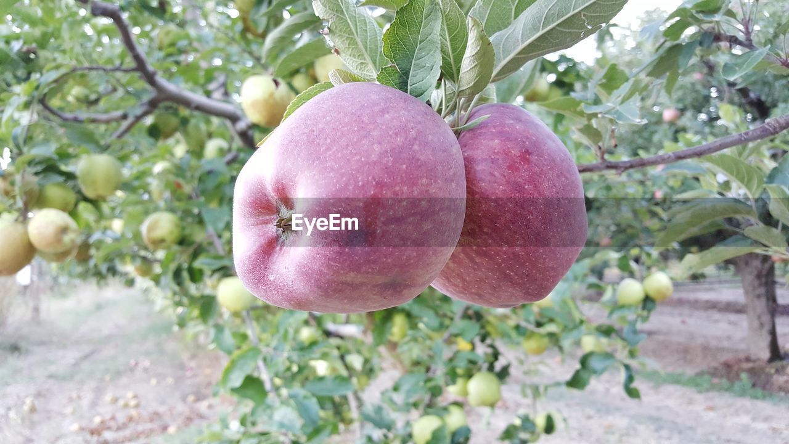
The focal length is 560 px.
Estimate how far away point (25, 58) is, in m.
0.69
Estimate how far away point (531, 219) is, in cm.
25.9
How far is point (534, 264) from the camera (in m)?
0.27
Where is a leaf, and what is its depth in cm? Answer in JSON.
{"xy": [701, 217], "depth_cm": 43.7}
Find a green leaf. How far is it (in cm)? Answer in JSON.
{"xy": [476, 61], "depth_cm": 24.8}
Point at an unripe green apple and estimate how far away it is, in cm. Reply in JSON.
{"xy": [265, 100], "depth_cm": 59.8}
